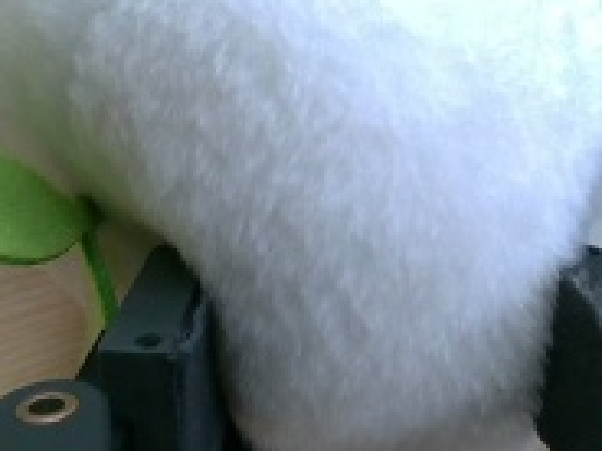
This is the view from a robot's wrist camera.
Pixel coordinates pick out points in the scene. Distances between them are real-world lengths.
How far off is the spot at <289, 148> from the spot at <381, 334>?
Roughly 2.8 centimeters.
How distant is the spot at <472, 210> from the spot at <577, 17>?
Close to 3.2 centimeters.
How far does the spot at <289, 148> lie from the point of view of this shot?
Roughly 9.3 centimeters from the viewpoint.
